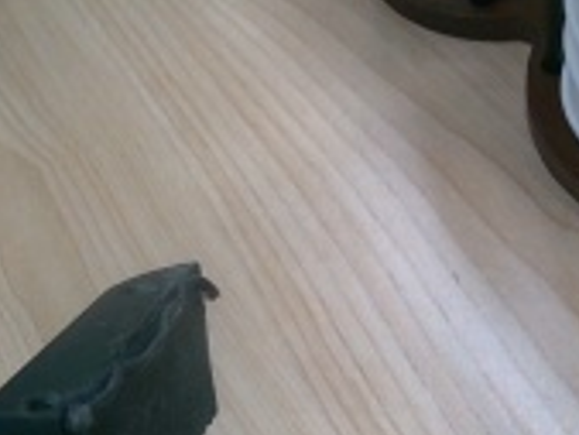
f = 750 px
Q: I want the one farther from the camera, the spot at (316, 35) or the spot at (327, 193).
[a] the spot at (316, 35)
[b] the spot at (327, 193)
A: a
Q: I'd like the distance from the camera to the spot at (344, 145).
[a] 5.2 in
[b] 9.2 in
A: b
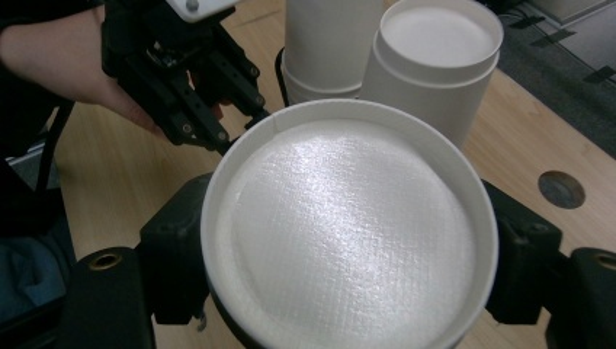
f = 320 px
Q: I want the one farther from the camera, the spot at (310, 281) or the spot at (577, 57).
[a] the spot at (310, 281)
[b] the spot at (577, 57)
A: b
Q: I'd like the distance from the camera to the spot at (186, 297).
[a] 10.6 in
[b] 5.5 in
[c] 2.8 in
A: c
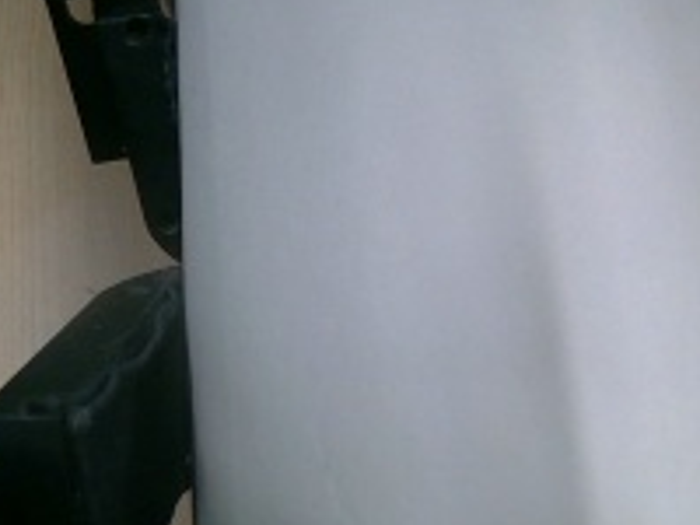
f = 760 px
Q: I'd like the distance from the camera to the spot at (453, 96).
[a] 4.4 in
[b] 2.8 in
A: b
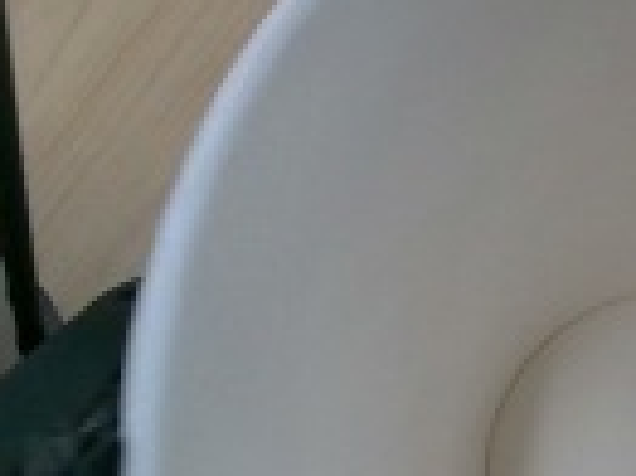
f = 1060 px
Q: I'd like the distance from the camera to the spot at (240, 352).
[a] 6.3 in
[b] 3.2 in
A: b
